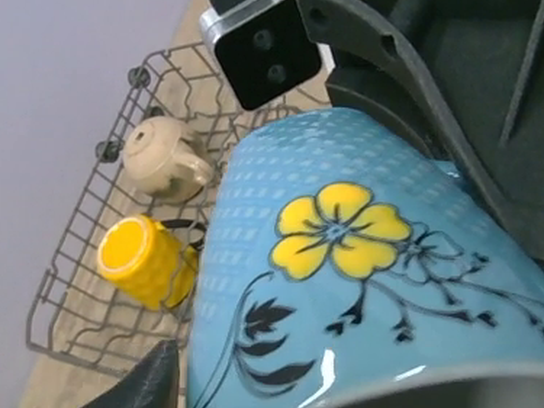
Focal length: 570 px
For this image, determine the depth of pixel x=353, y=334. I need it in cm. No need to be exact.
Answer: 9 centimetres
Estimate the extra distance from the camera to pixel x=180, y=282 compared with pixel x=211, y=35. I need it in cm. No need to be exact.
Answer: 40 centimetres
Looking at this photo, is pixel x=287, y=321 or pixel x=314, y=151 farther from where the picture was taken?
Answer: pixel x=314, y=151
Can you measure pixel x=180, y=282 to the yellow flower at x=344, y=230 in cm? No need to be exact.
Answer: 54 centimetres
